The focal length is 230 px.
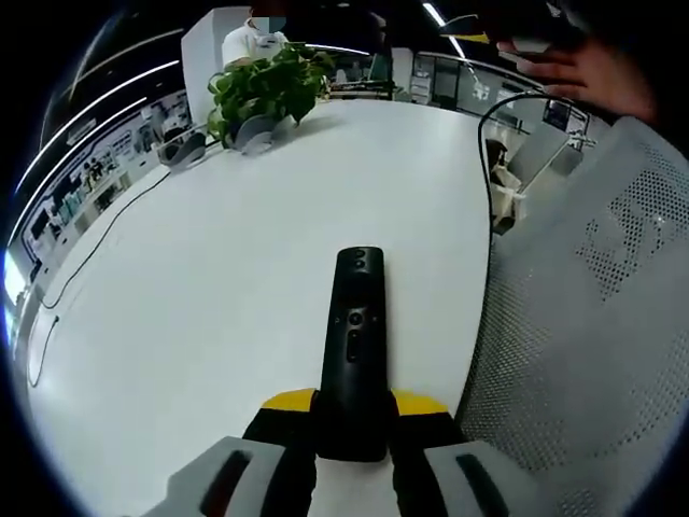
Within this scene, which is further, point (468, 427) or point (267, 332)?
point (267, 332)

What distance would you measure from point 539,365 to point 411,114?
94.5cm

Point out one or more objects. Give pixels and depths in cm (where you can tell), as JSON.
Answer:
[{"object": "slim black remote control", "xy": [355, 345], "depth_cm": 11.4}, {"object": "potted plant", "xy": [267, 86]}, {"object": "cable", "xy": [107, 231]}, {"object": "white table", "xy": [215, 269], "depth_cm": 19.2}]

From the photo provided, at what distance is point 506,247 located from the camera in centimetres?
18.6

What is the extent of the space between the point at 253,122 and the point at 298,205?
0.302 m

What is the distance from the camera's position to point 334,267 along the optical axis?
0.189 metres

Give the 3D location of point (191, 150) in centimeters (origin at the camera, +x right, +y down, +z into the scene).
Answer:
(-43.9, -33.7, 41.4)

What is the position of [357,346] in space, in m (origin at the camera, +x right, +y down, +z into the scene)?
(0.001, 0.036, 0.113)

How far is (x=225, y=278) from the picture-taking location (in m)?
0.184

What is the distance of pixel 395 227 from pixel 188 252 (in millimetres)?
235

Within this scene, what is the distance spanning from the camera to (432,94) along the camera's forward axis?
3.674 meters

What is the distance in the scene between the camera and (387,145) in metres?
0.403

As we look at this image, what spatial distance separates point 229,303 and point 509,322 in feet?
0.712

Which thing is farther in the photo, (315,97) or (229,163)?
(315,97)

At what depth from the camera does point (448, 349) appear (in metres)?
0.139

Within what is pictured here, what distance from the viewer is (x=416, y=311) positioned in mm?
160

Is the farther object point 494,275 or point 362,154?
point 362,154

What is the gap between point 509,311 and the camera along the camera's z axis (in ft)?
0.451
